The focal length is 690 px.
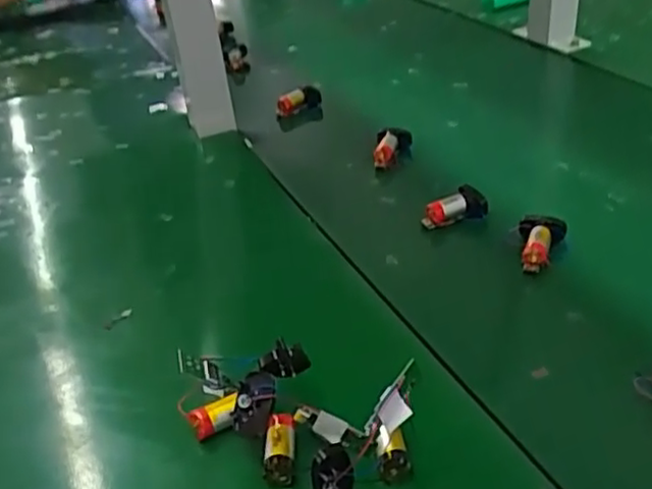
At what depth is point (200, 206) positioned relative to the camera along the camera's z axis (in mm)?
622

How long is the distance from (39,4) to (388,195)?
854mm

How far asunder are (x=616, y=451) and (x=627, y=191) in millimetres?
259

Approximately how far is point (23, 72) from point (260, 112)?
12.30 inches

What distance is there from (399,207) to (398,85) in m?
0.203

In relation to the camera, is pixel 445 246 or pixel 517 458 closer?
pixel 517 458

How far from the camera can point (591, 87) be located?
76.3 cm

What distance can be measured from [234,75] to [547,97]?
1.267 ft

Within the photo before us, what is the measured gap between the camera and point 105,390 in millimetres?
402

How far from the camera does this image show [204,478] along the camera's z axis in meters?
0.377

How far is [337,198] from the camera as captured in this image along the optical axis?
0.803 m

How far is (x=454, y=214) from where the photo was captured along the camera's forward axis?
54.0cm

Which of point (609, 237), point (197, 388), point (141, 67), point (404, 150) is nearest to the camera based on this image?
point (197, 388)

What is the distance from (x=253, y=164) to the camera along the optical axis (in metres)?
0.630

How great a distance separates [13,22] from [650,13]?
3.056 feet

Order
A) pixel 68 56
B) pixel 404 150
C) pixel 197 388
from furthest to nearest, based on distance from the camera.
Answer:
pixel 68 56 → pixel 404 150 → pixel 197 388

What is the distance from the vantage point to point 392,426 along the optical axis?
13.43 inches

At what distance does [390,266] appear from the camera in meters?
0.512

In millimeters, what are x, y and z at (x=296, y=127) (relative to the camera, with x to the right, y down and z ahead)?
(-32, -129, 763)

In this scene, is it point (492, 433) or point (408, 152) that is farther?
point (408, 152)

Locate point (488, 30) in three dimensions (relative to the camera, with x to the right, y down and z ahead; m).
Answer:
(0.220, -0.290, 0.930)

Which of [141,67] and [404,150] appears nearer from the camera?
[404,150]

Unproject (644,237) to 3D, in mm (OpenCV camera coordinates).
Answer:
(233, -5, 504)
